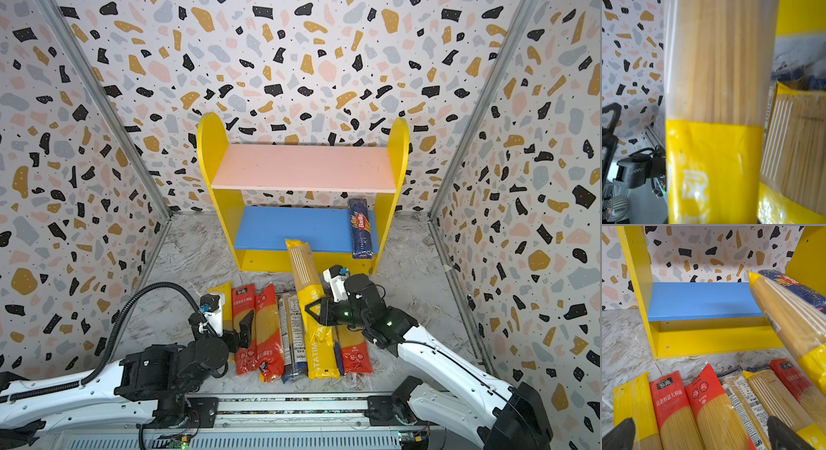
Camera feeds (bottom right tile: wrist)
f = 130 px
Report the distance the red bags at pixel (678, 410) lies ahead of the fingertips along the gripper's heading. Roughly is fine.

about 143mm

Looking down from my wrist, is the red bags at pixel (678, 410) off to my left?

yep

